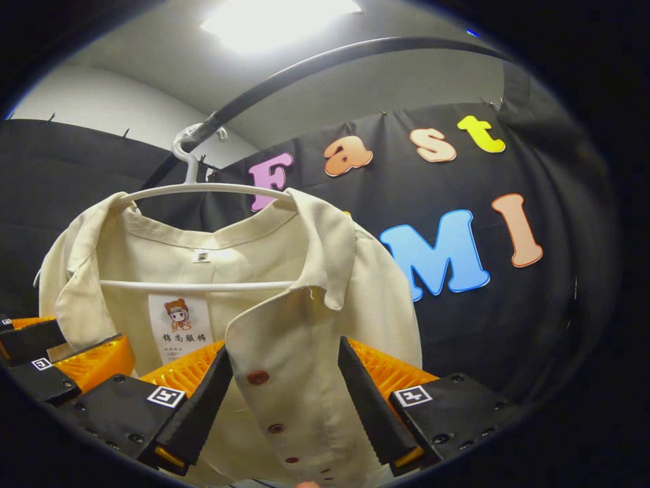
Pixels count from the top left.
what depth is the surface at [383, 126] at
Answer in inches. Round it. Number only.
34
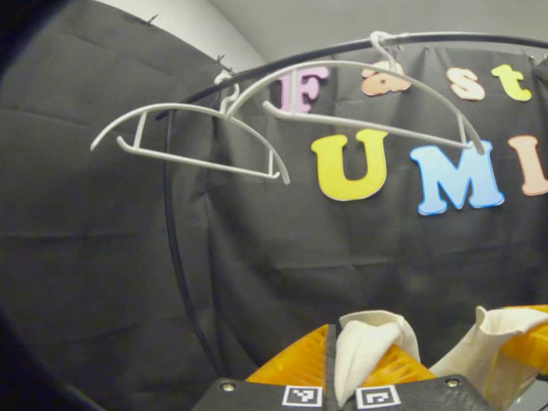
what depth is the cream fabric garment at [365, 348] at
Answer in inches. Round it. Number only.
4
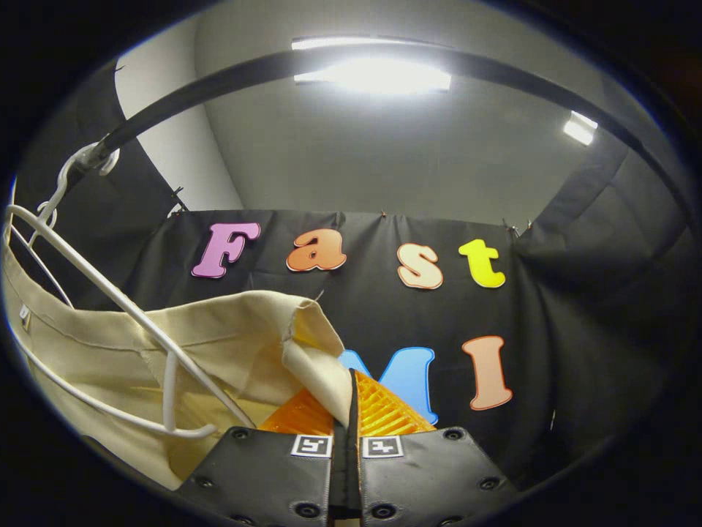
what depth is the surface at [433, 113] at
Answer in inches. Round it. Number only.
61
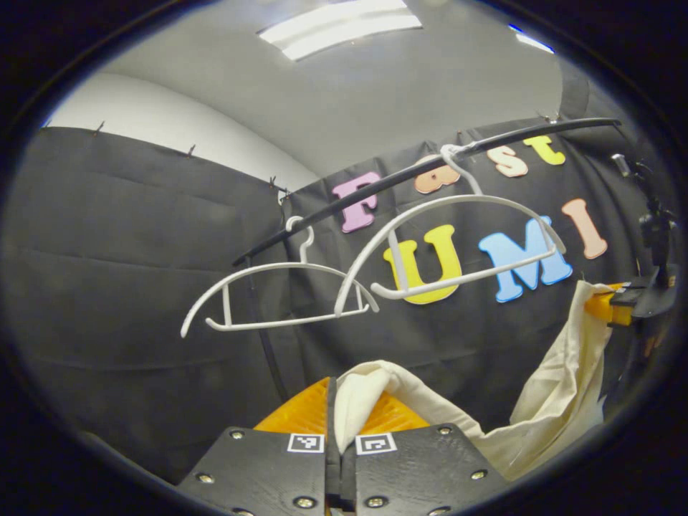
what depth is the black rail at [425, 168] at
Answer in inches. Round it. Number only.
13
